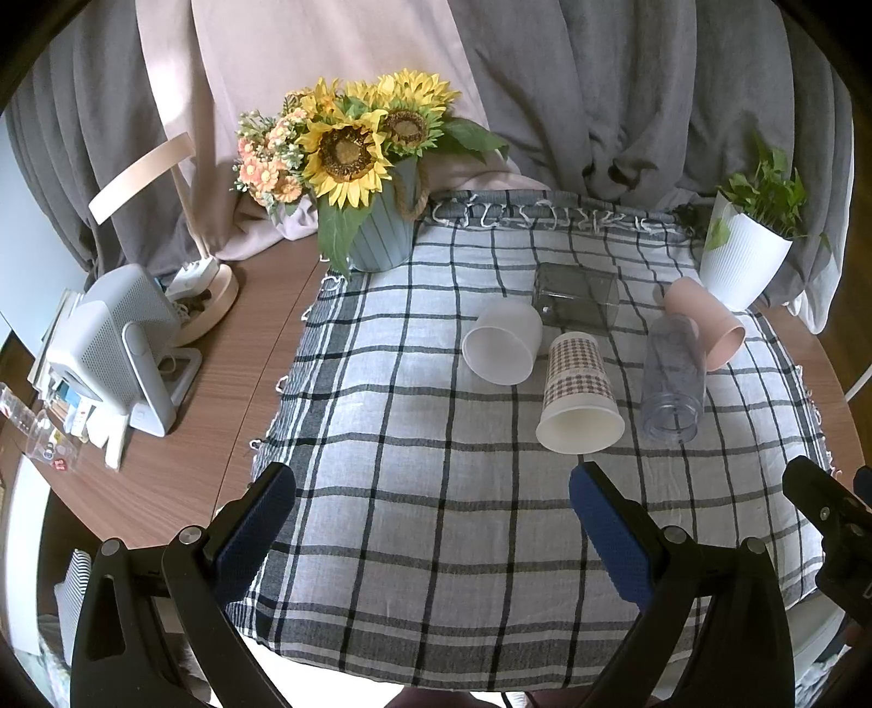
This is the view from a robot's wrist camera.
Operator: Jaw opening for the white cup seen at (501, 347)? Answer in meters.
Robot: I'd say 0.062 m.
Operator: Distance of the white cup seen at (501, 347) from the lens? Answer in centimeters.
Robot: It's roughly 29.4 cm from the lens.
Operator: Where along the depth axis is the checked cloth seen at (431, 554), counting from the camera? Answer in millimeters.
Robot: The camera is 238 mm from the checked cloth seen at (431, 554).
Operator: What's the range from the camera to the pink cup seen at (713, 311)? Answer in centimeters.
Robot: The pink cup seen at (713, 311) sits about 27.6 cm away.
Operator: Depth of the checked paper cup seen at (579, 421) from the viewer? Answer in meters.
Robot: Approximately 0.242 m.
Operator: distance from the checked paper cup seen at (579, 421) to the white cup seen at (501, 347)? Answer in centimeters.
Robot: Around 9.6 cm, point to point.
